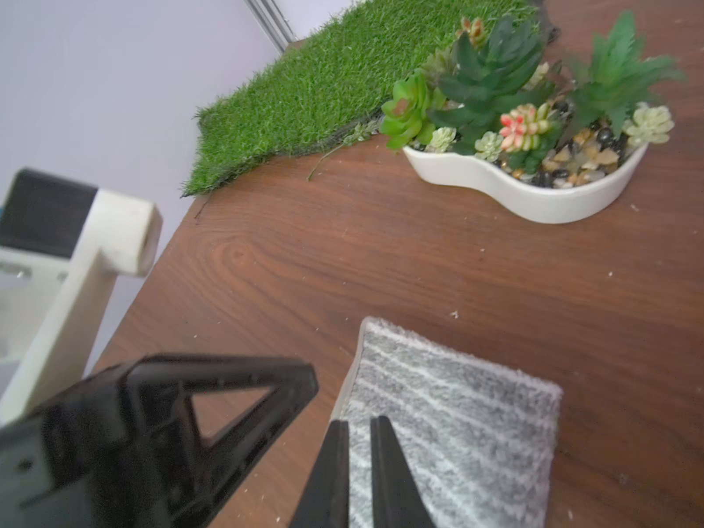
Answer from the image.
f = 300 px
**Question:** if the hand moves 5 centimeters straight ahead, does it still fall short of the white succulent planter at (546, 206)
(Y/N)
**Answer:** Y.

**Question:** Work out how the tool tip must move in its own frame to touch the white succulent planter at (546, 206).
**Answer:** Right by 119 millimeters; up by 39 millimeters; forward by 111 millimeters.

